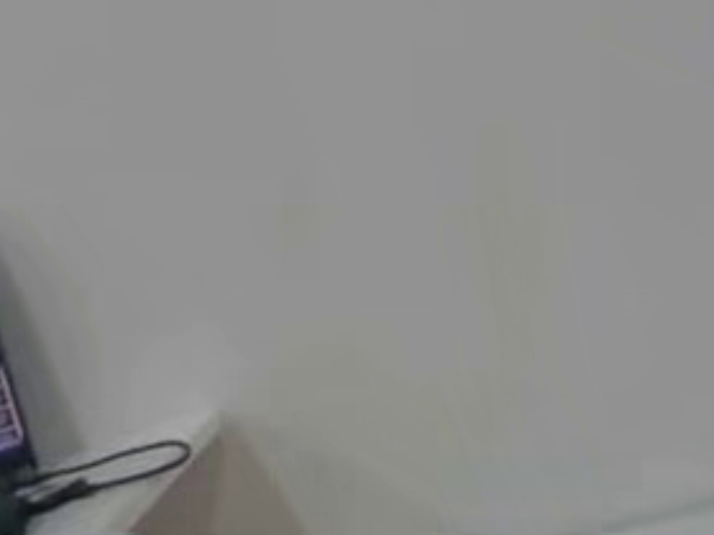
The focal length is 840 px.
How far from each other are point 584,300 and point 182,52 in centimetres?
39.5

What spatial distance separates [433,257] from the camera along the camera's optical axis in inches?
28.13

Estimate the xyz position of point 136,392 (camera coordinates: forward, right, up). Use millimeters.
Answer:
(764, -206, -117)

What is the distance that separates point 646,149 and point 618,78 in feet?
0.193

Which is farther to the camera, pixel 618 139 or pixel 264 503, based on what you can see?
pixel 264 503

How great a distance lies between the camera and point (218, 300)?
74.5 centimetres

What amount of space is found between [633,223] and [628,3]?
165 millimetres

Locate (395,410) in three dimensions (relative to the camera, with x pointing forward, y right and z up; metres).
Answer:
(0.730, 0.032, -0.125)

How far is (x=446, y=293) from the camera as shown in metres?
0.716

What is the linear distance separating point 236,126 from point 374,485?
335mm

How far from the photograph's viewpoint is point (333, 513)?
747mm

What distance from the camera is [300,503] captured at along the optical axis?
751 millimetres

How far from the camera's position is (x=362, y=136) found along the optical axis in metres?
0.714

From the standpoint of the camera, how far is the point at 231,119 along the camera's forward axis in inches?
28.71

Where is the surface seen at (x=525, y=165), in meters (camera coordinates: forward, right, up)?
(0.698, 0.132, 0.080)

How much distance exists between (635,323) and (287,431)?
0.306 m

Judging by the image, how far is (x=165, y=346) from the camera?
0.757 meters

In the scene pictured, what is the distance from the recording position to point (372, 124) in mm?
713

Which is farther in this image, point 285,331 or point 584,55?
point 285,331

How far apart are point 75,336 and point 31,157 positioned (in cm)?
16.9
